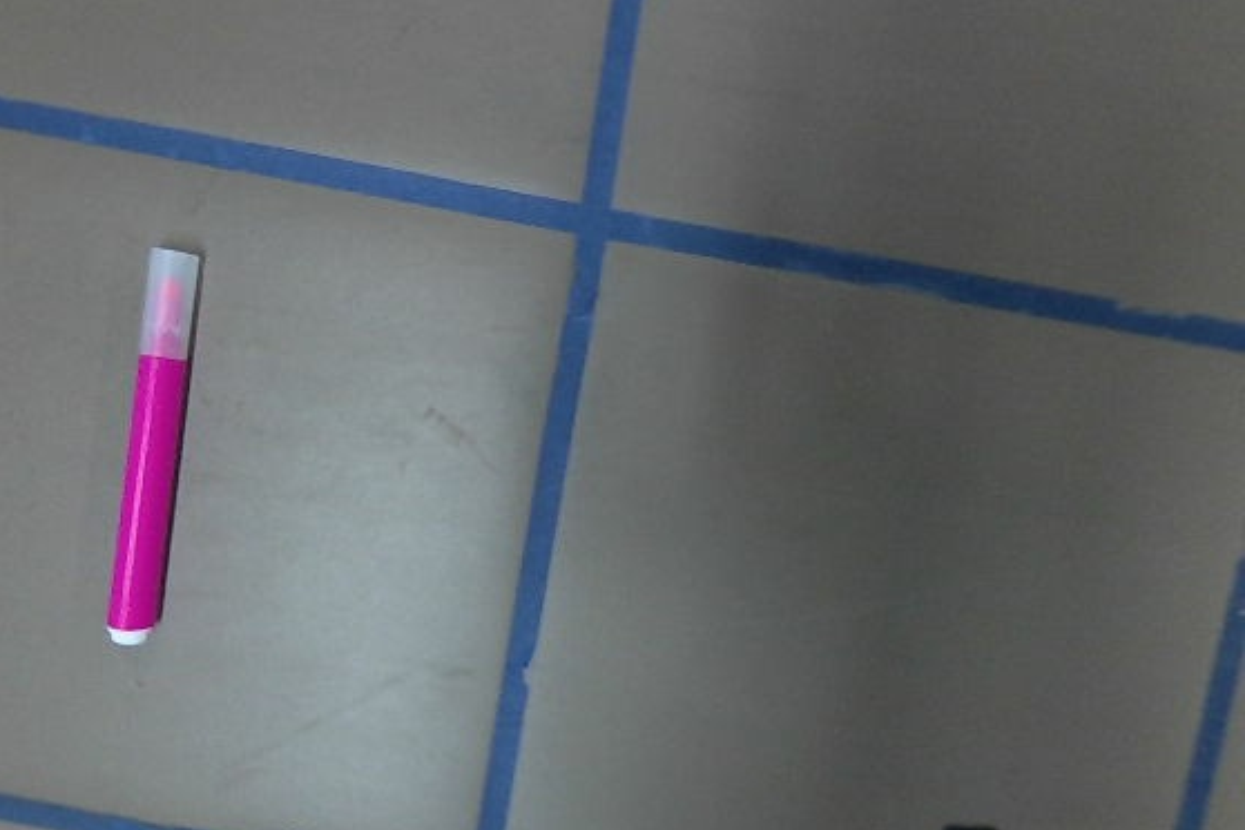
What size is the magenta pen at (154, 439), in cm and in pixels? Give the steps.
Physical size: about 13.3 cm
Endpoints: (131, 643), (177, 250)
Size in the image = sqrt((177 - 131)^2 + (643 - 250)^2) = 396 px
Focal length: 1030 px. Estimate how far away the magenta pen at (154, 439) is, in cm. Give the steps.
Depth = focal length * physical size / size in the image = 1030 * 13.3 / 396 = 34.6 cm
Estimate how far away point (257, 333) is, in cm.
35.0
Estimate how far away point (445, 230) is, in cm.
34.5
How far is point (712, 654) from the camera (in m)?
0.361
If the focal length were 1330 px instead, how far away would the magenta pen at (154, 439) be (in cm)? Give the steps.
Depth = focal length * physical size / size in the image = 1330 * 13.3 / 396 = 44.7 cm
